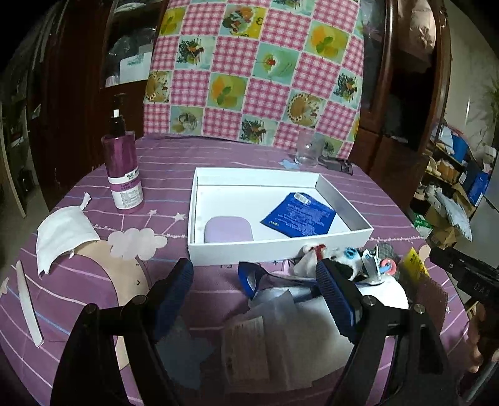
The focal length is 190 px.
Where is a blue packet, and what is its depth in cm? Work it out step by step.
Position in the image: (299, 215)
Opposite edges: (277, 206), (328, 229)
Size in pixels = sqrt((328 - 277)**2 + (229 - 206)**2) = 56 px
Actual size ~ 9.7 cm
Distance from the camera = focal length * actual size / size in pixels = 190 * 9.7 / 56 = 32.9 cm
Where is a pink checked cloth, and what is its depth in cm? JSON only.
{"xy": [256, 68], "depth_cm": 44.9}
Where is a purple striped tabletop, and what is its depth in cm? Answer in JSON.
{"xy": [256, 153], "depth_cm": 55.7}
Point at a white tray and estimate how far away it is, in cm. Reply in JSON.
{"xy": [280, 250], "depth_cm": 22.5}
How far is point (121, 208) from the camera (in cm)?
26.2
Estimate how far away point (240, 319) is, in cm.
14.3
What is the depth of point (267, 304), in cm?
13.5
